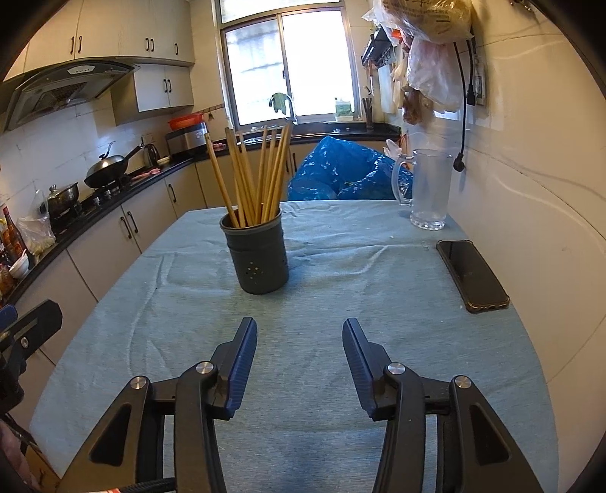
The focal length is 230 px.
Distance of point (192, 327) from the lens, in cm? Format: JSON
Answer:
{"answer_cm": 27.5}
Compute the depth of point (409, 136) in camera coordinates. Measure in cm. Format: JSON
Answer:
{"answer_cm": 98.9}
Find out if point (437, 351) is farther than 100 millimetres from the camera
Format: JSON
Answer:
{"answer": true}
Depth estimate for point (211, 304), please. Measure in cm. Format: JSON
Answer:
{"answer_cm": 30.7}
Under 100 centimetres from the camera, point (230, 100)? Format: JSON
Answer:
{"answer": false}
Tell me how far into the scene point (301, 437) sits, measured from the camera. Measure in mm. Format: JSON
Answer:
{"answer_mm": 161}
